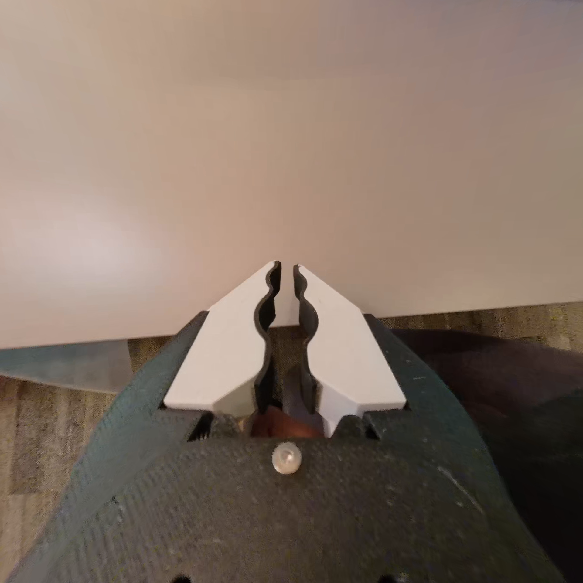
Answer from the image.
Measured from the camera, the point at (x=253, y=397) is 6.9 cm away.
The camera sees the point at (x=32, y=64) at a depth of 24.2 cm.
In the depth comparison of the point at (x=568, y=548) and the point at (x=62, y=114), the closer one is the point at (x=568, y=548).
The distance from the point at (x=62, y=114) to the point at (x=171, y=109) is 10.5 cm.
